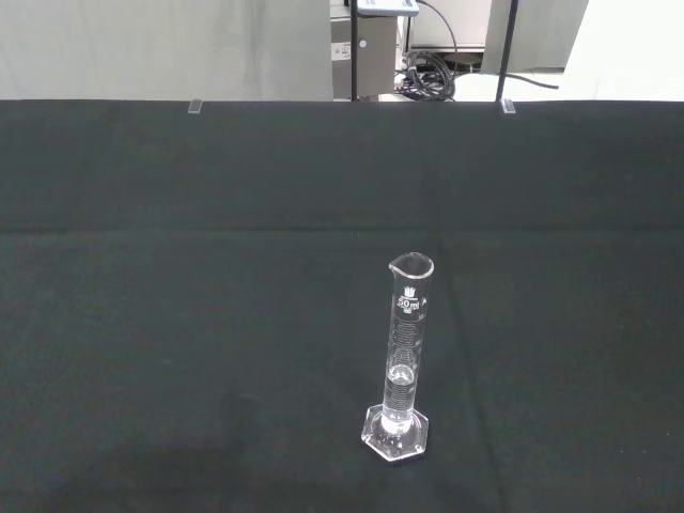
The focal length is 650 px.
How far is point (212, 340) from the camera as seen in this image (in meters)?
0.659

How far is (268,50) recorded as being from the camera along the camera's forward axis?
1.985 m

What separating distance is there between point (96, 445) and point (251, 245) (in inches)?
11.46

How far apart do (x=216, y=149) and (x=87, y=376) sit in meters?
0.417

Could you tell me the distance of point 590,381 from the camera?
0.631 m

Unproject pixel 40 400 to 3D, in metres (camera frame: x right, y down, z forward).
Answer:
(-0.278, 0.130, 0.602)

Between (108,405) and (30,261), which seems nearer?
(108,405)

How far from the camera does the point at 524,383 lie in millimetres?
628

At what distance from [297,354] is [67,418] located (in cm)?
21.4

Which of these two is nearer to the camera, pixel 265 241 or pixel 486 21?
pixel 265 241

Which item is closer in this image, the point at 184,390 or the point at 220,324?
the point at 184,390

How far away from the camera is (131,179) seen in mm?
874

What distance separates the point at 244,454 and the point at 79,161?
0.532 meters

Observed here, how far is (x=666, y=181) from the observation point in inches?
35.27

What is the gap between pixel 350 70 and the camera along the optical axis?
83.61 inches

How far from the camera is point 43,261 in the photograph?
2.444ft

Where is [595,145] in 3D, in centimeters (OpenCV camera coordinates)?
(36.7, -16.4, 96.4)

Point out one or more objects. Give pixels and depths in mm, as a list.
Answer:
- graduated cylinder (404, 358): 507 mm
